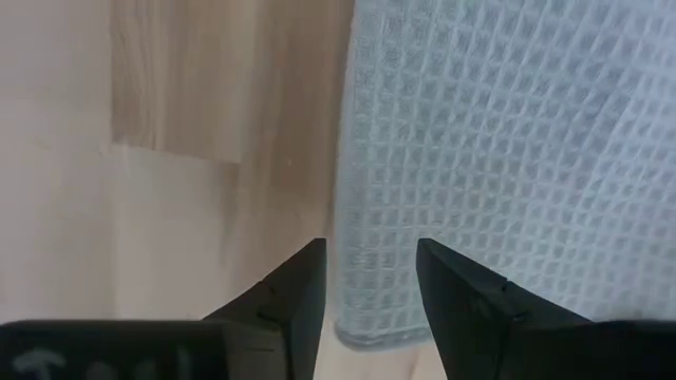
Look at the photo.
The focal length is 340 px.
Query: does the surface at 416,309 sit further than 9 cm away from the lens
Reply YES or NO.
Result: YES
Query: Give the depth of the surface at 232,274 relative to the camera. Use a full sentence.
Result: The surface at 232,274 sits 13.7 cm from the camera.
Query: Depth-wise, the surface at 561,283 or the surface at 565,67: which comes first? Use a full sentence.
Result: Of the surface at 561,283 and the surface at 565,67, the one in front from the camera's view is the surface at 565,67.
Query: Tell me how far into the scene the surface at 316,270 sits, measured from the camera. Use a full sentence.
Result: The surface at 316,270 sits 8.2 cm from the camera.
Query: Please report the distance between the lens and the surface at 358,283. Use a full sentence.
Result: Measured from the camera, the surface at 358,283 is 13.7 cm away.
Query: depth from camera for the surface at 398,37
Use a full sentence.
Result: The camera sees the surface at 398,37 at a depth of 11.4 cm.
